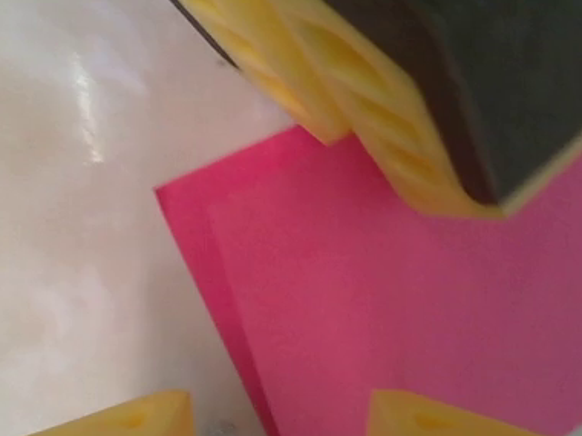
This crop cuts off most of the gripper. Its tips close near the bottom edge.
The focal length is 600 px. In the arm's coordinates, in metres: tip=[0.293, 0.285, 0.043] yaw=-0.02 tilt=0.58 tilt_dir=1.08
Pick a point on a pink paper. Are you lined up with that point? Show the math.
Pink paper: pixel (526, 320)
Going straight down, the gripper lands at: (235, 372)
Offset right in the image ~ 0.068 m
Offset up in the image ~ 0.008 m
Image right, in the arm's axes = (cos(yaw), sin(yaw)) = (cos(-0.02), sin(-0.02)) = (1.000, -0.020)
Image up, in the arm's axes = (-sin(yaw), cos(yaw)) = (0.020, 1.000)
Move = offset right * image right + offset up * image up = 0.068 * (1.000, -0.020) + 0.008 * (0.020, 1.000) = (0.068, 0.007) m
Target = tip + move = (0.293, 0.285) + (0.068, 0.007) = (0.361, 0.292) m
Length of the move = sqrt(0.068**2 + 0.007**2) = 0.068 m
Lined up (within 0.02 m)? 0.068 >= 0.02, so no
